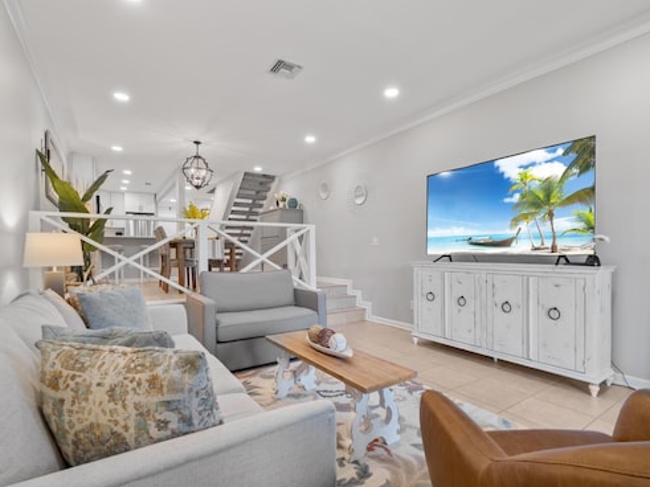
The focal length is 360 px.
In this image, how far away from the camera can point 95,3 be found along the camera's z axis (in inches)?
90.4

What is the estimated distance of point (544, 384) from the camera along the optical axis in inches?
105

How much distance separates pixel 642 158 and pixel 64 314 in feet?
12.4

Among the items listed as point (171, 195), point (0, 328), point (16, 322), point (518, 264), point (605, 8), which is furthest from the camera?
point (171, 195)

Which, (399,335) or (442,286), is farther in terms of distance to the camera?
(399,335)

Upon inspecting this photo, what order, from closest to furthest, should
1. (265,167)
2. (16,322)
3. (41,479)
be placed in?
(41,479), (16,322), (265,167)

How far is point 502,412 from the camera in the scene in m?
2.26

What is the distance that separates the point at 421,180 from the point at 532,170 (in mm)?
1464

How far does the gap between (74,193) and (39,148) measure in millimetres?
492

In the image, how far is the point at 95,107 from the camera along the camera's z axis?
4.02 meters

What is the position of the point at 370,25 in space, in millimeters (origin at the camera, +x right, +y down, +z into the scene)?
(330, -1579, 2504)

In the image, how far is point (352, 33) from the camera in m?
2.60

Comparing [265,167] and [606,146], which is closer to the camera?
[606,146]

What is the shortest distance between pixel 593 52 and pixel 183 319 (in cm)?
380

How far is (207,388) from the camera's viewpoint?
3.06ft

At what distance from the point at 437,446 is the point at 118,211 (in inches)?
491

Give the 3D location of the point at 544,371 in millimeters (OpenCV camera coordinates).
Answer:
(1735, 999, 2797)

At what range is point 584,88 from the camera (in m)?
2.77

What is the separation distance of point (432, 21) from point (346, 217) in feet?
11.3

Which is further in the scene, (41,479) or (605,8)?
(605,8)

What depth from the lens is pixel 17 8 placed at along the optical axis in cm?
235

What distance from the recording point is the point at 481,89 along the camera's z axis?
347cm

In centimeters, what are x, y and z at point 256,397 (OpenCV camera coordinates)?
(-47, 105, 252)
